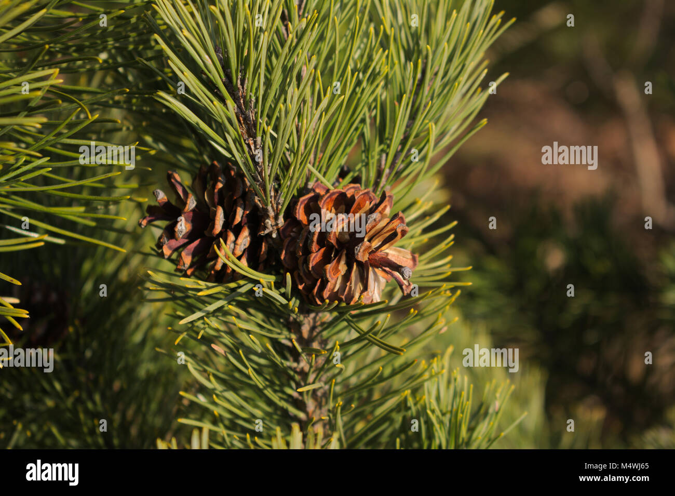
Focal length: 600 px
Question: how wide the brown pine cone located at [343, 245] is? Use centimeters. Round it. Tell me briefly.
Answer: 4 centimetres or so.

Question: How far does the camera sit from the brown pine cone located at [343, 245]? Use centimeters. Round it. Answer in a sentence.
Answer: The depth is 21 centimetres.

